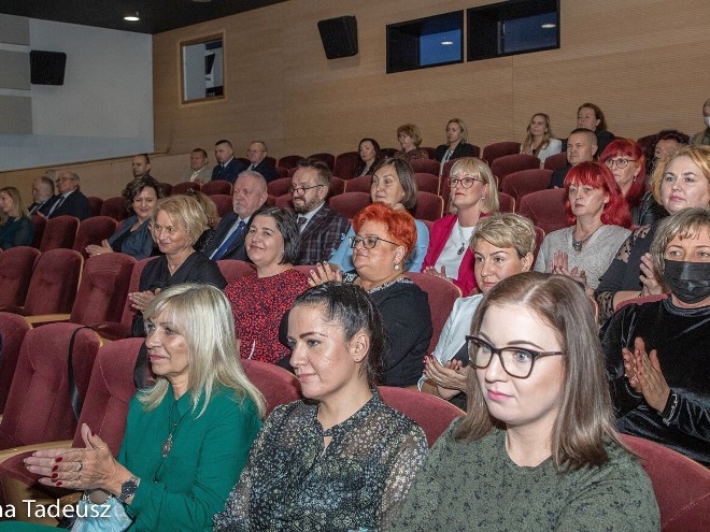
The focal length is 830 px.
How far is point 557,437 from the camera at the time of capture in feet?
4.15

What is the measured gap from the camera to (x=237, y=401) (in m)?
1.88

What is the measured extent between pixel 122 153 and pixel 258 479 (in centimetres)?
1130

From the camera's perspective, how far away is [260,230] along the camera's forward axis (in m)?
2.91

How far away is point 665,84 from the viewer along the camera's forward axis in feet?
22.4

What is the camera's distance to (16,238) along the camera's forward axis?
6.41 m

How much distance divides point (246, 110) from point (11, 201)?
192 inches

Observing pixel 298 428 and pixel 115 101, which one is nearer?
pixel 298 428

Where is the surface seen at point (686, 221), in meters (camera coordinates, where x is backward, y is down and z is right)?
(-1.97, -0.11, 0.80)

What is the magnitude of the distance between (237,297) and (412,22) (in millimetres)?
6479

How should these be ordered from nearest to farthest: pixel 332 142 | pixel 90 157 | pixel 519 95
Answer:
1. pixel 519 95
2. pixel 332 142
3. pixel 90 157

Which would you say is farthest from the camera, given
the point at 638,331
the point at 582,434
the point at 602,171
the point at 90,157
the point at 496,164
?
the point at 90,157

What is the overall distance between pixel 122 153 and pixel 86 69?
1277 mm

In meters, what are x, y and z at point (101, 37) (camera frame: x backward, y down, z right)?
(-11.92, -3.29, -3.64)

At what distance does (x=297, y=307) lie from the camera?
1.72 m

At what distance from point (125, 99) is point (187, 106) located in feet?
3.62

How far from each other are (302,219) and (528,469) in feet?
10.0

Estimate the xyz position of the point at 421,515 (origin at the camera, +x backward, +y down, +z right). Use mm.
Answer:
(-1385, 419, 111)

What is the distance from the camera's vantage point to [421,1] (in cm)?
863

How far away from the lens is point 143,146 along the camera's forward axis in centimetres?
1236

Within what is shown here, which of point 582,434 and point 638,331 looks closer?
point 582,434

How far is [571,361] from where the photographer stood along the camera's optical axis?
1.27 metres
